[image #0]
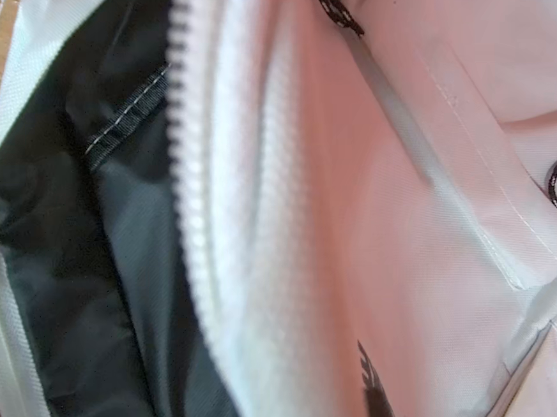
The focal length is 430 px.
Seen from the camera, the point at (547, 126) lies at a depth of 23.5 centimetres.
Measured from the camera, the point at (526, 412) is 23.6 centimetres away.
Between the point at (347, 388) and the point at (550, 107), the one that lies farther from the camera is the point at (550, 107).
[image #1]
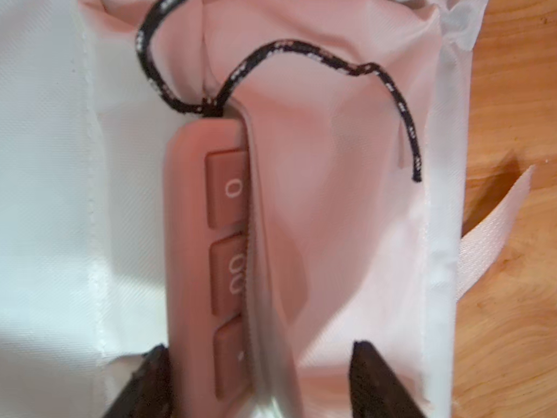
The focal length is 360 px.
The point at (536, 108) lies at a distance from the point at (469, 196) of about 7.9 centimetres.
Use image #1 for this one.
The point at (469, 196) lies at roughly 23.7 centimetres from the camera.
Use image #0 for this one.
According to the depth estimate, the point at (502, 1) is 24.0 centimetres from the camera.
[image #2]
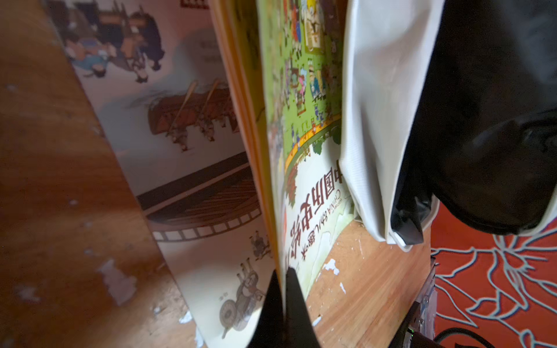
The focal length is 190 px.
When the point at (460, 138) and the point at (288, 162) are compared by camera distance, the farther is the point at (460, 138).
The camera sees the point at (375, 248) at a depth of 26.8 centimetres.
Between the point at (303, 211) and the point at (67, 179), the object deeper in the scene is the point at (303, 211).
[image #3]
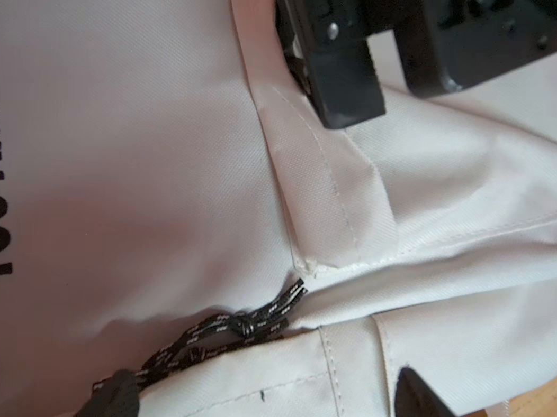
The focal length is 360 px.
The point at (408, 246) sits 14.8 centimetres from the camera.
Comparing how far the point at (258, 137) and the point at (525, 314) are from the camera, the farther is the point at (525, 314).
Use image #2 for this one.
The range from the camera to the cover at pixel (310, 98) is 13.2 centimetres.
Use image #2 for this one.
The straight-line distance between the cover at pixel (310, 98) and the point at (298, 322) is 11.4 centimetres.
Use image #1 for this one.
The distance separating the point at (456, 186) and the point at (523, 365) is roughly 13.1 centimetres.
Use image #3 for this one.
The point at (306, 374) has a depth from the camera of 15.2 centimetres.
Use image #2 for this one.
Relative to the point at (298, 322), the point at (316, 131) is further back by 7.9 centimetres.
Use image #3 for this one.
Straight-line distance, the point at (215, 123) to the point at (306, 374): 10.5 centimetres.
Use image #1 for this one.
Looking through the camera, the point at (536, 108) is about 24.7 centimetres away.
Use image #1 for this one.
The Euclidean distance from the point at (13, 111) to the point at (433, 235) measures 21.5 centimetres.
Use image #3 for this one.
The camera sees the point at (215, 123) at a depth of 14.7 centimetres.
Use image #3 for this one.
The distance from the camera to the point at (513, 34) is 8.8 centimetres.
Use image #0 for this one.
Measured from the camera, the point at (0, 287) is 24.0 centimetres away.
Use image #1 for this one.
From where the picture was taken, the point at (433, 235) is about 22.4 centimetres away.
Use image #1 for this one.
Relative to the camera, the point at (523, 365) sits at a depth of 27.0 centimetres.
